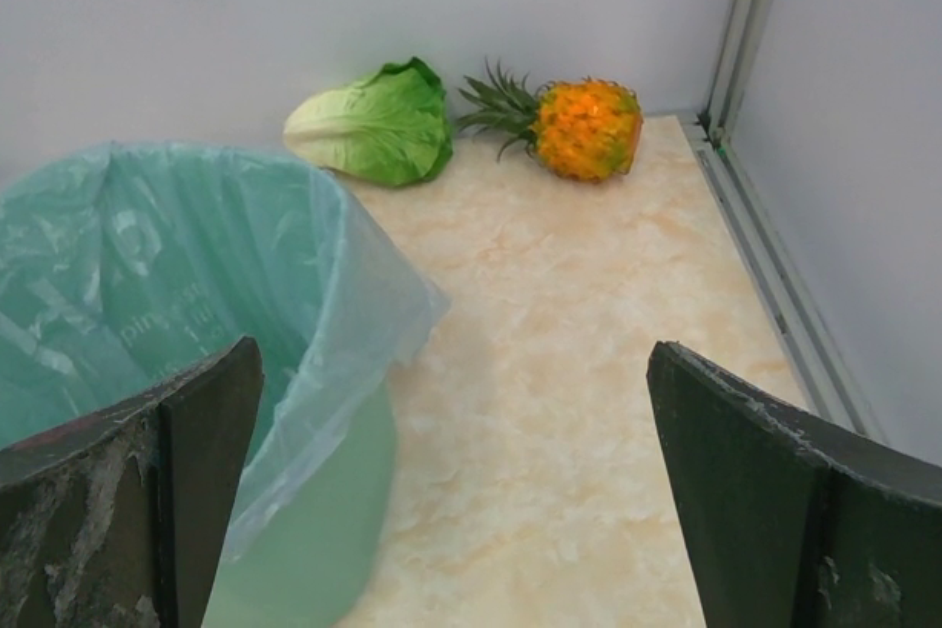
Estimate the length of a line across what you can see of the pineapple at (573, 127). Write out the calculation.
Real span: about 18.5 cm
Edges: (467, 114), (639, 136)
Span in the image = sqrt((639 - 467)^2 + (136 - 114)^2) = 173 px
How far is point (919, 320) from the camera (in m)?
0.506
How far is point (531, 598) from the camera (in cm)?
45.3
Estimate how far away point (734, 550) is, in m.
0.103
